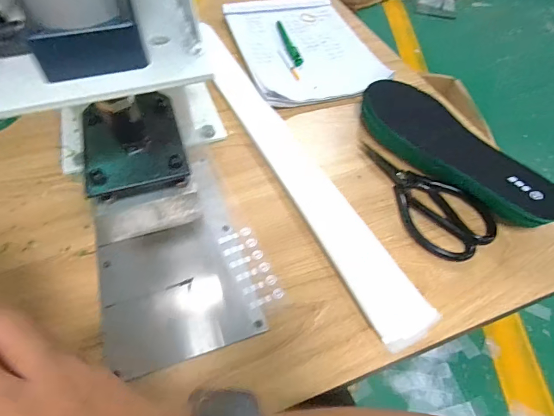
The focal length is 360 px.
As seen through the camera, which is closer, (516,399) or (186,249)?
(186,249)

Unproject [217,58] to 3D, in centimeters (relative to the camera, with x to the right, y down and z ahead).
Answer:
(-9.6, -23.9, 56.9)

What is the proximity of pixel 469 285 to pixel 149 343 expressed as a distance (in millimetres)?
315

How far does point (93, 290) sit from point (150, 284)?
5.5 centimetres

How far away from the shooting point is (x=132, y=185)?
275 mm

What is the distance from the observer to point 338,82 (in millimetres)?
551

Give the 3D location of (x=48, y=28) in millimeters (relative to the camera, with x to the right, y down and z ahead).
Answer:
(-122, -95, 190)

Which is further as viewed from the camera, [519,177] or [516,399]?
[516,399]

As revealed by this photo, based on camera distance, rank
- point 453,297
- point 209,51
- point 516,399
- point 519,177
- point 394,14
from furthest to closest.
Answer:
point 394,14
point 516,399
point 209,51
point 519,177
point 453,297

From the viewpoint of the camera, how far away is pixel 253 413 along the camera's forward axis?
20.3 cm

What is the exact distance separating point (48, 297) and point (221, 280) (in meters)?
0.165

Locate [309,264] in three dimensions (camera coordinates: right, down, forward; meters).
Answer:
(0.034, 0.059, 0.371)

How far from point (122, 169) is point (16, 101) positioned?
0.085 metres

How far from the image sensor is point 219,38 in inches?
24.30

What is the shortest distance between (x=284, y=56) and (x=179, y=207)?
40.4 centimetres

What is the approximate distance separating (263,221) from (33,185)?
0.928ft

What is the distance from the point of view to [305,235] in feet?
1.281

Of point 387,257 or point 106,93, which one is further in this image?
point 387,257

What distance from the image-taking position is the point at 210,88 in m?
0.532

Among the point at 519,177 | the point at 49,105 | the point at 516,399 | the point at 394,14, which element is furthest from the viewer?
the point at 394,14

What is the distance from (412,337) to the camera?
31.9cm

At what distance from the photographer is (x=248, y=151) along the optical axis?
467 mm

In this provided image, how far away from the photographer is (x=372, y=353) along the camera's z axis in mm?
317
